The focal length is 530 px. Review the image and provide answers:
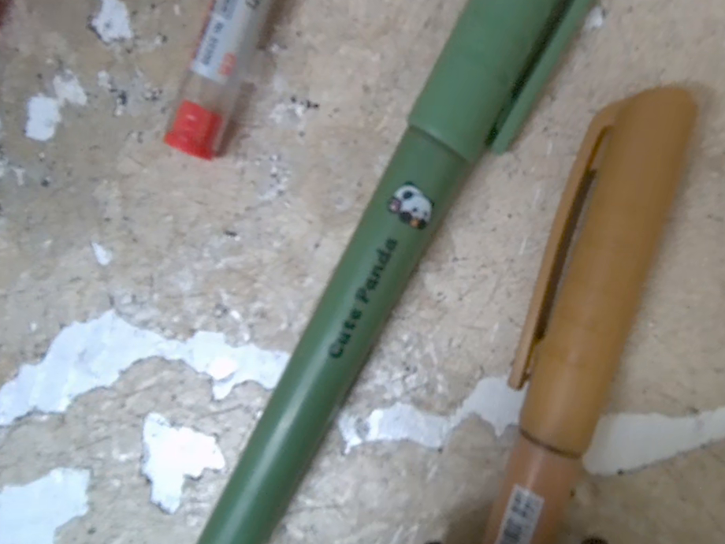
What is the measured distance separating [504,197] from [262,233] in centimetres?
4.5

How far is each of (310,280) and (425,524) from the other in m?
0.047

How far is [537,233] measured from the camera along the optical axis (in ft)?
0.300

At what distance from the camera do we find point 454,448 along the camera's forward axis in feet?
0.316

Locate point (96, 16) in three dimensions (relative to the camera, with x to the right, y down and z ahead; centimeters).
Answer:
(-4.6, -4.4, 11.5)

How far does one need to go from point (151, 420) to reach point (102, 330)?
18mm

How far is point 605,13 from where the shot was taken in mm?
88

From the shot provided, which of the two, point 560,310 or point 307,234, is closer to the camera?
point 560,310

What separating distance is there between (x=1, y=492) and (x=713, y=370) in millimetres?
134

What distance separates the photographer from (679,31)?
84mm

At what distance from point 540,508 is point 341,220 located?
0.191 feet

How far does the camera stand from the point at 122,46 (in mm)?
114

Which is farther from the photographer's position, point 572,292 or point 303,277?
point 303,277

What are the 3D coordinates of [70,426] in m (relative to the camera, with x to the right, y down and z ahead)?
(-0.051, 0.027, 0.118)

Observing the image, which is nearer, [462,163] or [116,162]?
[462,163]

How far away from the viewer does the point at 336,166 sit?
10.2 cm

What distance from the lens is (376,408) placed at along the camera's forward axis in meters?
0.100

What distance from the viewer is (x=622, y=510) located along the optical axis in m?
0.087

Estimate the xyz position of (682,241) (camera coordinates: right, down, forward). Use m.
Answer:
(0.056, -0.005, 0.084)

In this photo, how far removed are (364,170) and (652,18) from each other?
5.8 centimetres

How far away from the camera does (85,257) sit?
0.382 ft
